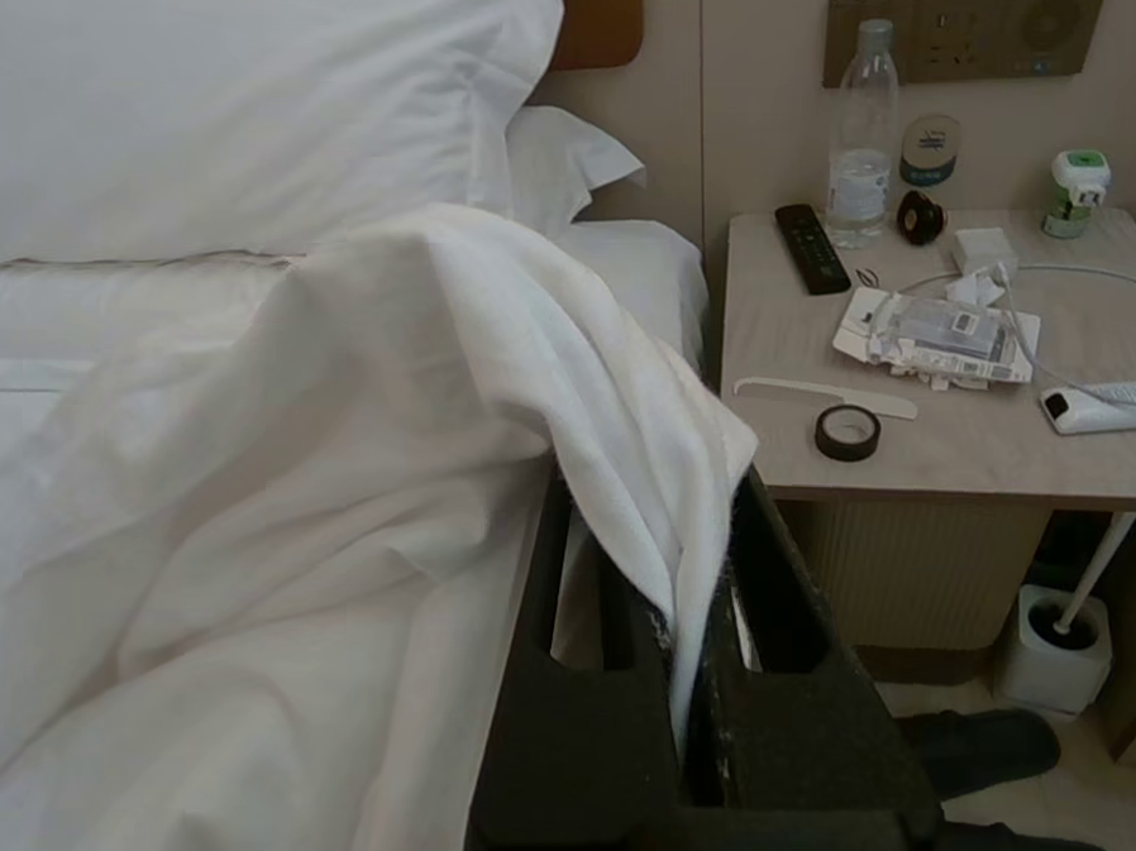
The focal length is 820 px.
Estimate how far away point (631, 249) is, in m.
0.910
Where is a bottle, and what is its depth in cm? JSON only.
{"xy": [868, 105], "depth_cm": 89.1}
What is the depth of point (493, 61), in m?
0.705
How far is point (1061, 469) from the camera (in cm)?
70.1
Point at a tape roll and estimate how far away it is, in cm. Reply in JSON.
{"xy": [845, 425], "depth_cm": 75.0}
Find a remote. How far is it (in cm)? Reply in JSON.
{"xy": [806, 238], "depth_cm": 97.1}
